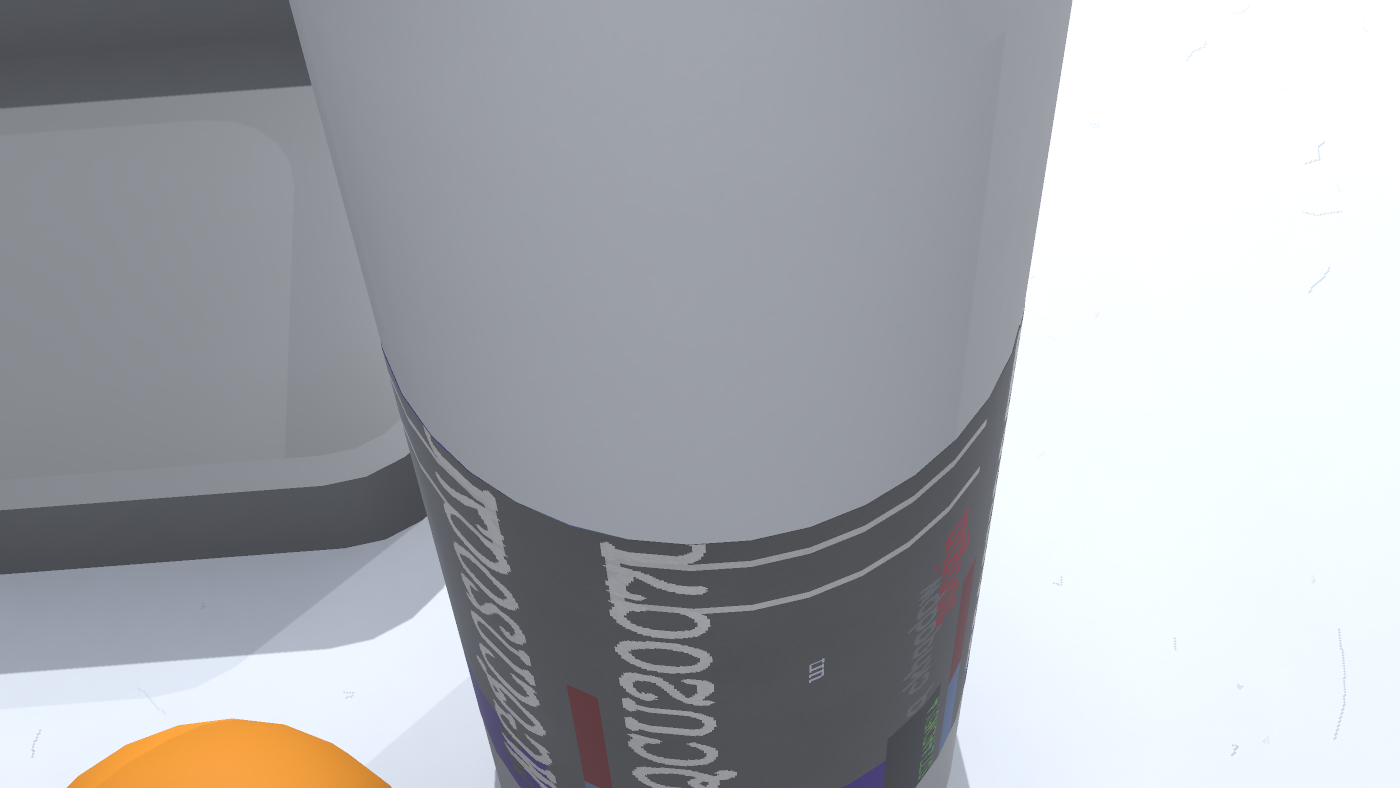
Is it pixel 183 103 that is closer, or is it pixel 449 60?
pixel 449 60

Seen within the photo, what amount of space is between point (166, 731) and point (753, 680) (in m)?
0.116

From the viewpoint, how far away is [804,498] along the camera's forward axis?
0.274 meters

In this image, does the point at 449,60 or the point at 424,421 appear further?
the point at 424,421

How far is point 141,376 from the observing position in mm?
479

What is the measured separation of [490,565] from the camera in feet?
1.009

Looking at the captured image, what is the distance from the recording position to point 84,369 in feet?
1.576

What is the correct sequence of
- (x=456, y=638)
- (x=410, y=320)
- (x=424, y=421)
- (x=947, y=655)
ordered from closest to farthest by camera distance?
1. (x=410, y=320)
2. (x=424, y=421)
3. (x=947, y=655)
4. (x=456, y=638)

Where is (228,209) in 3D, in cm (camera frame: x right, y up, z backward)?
(-10.5, 4.1, -50.2)

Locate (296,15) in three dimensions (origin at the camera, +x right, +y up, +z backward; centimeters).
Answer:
(-4.3, 4.0, -23.8)

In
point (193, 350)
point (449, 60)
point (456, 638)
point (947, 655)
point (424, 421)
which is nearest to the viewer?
point (449, 60)

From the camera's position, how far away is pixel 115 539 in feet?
1.472

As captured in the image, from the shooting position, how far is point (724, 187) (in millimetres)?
220

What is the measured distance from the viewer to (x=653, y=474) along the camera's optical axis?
0.266 m

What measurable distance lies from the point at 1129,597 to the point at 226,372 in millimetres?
194

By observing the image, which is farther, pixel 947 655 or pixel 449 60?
pixel 947 655

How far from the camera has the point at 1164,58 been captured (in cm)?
52.2

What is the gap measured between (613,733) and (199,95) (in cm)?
24.5

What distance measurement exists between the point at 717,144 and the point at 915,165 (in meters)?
0.024

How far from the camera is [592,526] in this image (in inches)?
11.04

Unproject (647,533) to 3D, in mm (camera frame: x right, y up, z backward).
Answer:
(-7, -17, -279)

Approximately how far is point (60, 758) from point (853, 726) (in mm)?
177

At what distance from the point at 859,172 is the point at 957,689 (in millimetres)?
171
